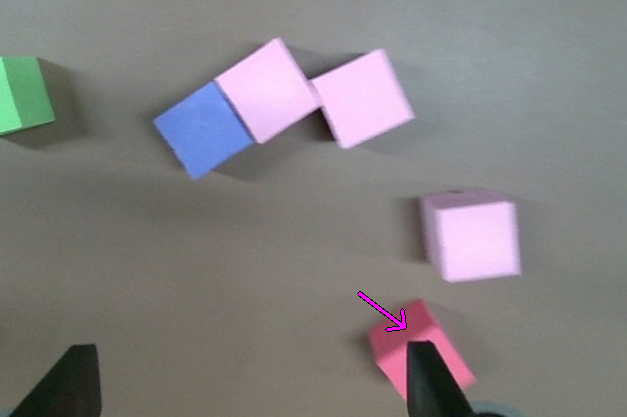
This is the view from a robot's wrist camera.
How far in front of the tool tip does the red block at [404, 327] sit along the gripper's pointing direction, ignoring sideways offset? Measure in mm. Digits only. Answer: 283
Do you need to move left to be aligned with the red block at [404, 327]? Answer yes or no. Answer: No
